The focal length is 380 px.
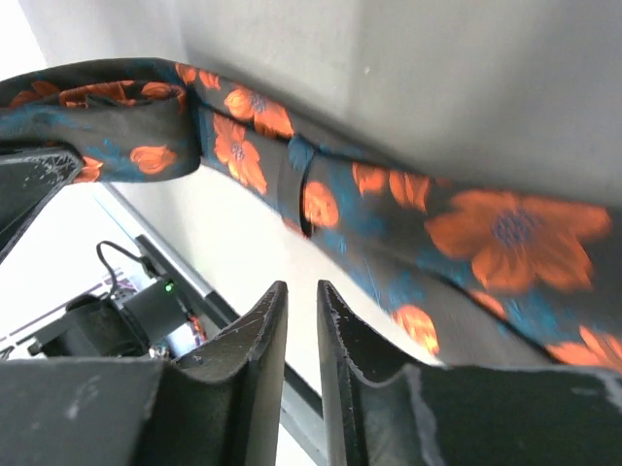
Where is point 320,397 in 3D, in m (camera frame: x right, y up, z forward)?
(0.008, -0.142, 0.333)

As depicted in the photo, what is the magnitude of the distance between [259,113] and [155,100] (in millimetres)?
52

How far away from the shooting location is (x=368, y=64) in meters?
0.123

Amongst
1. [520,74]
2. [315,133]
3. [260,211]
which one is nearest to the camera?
[520,74]

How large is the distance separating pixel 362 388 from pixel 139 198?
1.426 ft

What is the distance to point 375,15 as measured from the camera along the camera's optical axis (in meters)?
0.113

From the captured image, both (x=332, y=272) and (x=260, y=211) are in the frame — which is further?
(x=260, y=211)

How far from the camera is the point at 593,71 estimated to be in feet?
0.271

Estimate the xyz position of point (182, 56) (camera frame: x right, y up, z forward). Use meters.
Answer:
(-0.070, 0.097, 0.204)

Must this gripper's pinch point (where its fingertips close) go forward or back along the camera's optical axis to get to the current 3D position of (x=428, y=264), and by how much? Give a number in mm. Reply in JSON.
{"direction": "back", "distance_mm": 19}

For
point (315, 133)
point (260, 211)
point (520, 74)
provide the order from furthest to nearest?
point (260, 211) → point (315, 133) → point (520, 74)

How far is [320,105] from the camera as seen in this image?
0.487 ft

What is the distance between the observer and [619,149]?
86mm

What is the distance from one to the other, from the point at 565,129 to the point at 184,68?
0.164 meters

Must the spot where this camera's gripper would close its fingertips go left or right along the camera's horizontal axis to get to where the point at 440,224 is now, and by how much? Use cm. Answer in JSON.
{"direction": "right", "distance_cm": 4.4}

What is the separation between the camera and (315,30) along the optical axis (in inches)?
5.19

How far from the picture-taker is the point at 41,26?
0.367 m

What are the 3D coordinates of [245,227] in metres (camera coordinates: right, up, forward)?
(-0.044, 0.006, 0.258)

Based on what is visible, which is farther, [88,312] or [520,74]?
[88,312]

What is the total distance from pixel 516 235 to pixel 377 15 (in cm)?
7.6

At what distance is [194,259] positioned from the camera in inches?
15.12

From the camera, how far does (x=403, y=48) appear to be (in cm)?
11.1

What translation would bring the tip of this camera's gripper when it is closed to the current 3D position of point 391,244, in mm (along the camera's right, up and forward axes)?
(33, 17, -11)

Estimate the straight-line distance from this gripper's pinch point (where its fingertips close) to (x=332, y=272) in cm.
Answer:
5.8

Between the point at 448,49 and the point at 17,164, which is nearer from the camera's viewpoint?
the point at 448,49

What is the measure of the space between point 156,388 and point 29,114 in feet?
0.600

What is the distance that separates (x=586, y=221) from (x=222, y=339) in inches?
3.58
